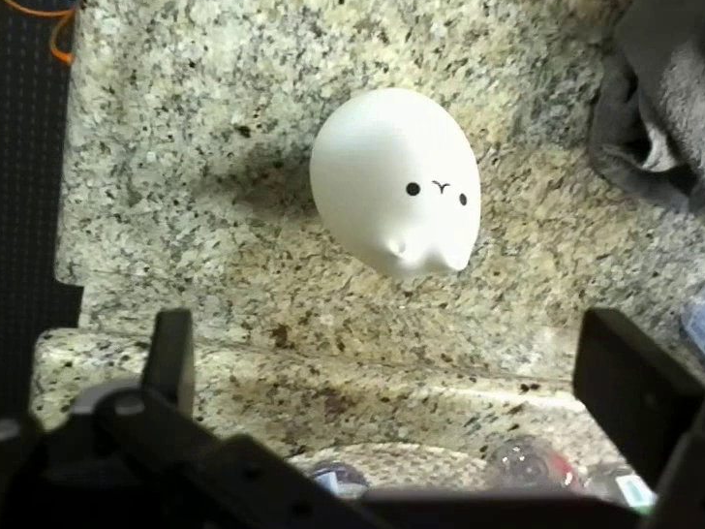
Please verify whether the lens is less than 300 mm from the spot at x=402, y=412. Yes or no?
No.

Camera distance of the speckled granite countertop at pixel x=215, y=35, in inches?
Around 19.7 in.

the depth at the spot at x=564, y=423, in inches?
It's 26.2 in away.

